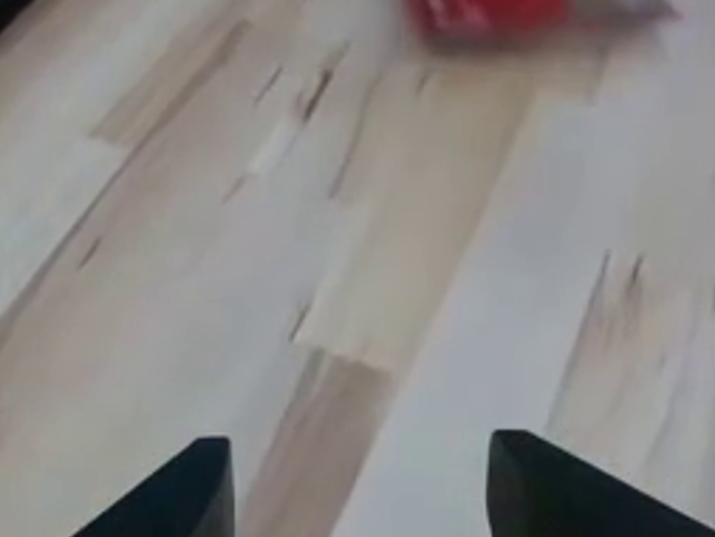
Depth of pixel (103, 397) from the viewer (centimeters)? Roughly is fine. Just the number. 28
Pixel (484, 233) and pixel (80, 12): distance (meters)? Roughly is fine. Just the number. 0.22
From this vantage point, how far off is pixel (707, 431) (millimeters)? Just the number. 278
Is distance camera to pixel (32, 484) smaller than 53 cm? yes
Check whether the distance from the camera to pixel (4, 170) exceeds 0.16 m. yes
